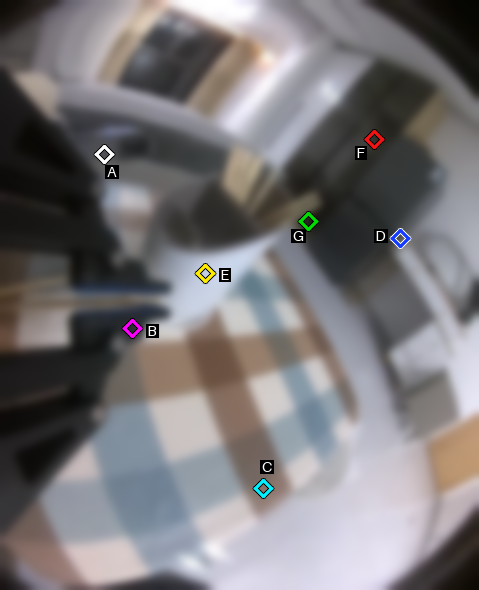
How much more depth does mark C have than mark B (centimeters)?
~9.2 centimeters
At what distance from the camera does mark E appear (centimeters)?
~19.0 centimeters
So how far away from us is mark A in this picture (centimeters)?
~14.8 centimeters
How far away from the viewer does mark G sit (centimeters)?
~190.9 centimeters
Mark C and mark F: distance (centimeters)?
~227.1 centimeters
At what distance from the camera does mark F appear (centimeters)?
~124.1 centimeters
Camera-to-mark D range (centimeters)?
~124.1 centimeters
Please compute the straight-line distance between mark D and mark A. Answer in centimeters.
~180.7 centimeters
